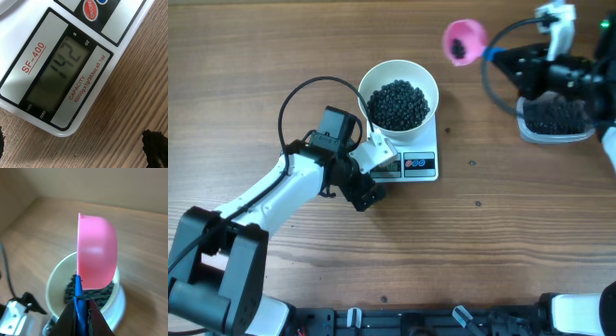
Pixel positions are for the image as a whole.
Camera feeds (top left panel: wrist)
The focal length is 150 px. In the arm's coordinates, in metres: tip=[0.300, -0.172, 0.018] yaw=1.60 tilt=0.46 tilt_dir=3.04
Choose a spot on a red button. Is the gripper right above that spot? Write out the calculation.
Red button: at (91, 9)
Going straight down, the gripper lands at: (74, 131)
Error right in the image ≈ 0.011 m
Error up in the image ≈ 0.087 m
Image right, in the arm's axes = (cos(yaw), sin(yaw)) = (cos(1.60), sin(1.60)) = (-0.029, 1.000)
Image up, in the arm's axes = (-sin(yaw), cos(yaw)) = (-1.000, -0.029)
Move = error right × image right + error up × image up = 0.011 × (-0.029, 1.000) + 0.087 × (-1.000, -0.029) = (-0.087, 0.008) m
New position = tip + move = (0.300, -0.172) + (-0.087, 0.008) = (0.213, -0.164) m
Length of the move = √((-0.087)² + 0.008²) = 0.087 m
Lined up (within 0.02 m)? 0.087 ≥ 0.02, so no
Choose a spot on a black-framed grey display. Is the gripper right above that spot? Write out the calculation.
Black-framed grey display: at (59, 70)
Going straight down, the gripper lands at: (74, 131)
Error right in the image ≈ -0.012 m
Error up in the image ≈ 0.043 m
Image right, in the arm's axes = (cos(yaw), sin(yaw)) = (cos(1.60), sin(1.60)) = (-0.029, 1.000)
Image up, in the arm's axes = (-sin(yaw), cos(yaw)) = (-1.000, -0.029)
Move = error right × image right + error up × image up = -0.012 × (-0.029, 1.000) + 0.043 × (-1.000, -0.029) = (-0.043, -0.013) m
New position = tip + move = (0.300, -0.172) + (-0.043, -0.013) = (0.257, -0.185) m
Length of the move = √((-0.043)² + (-0.013)²) = 0.045 m
Lined up (within 0.02 m)? 0.045 ≥ 0.02, so no
